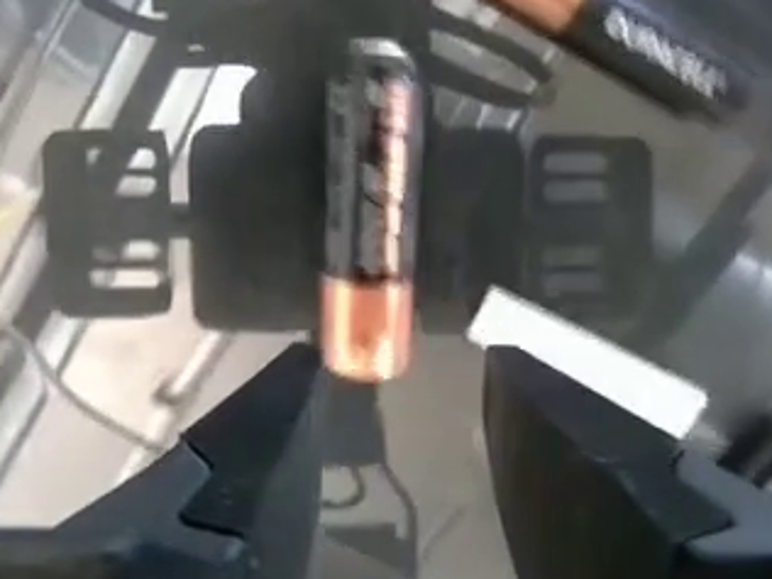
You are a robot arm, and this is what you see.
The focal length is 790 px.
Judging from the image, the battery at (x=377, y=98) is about 0.052m long.
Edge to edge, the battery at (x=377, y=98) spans 0.014m.
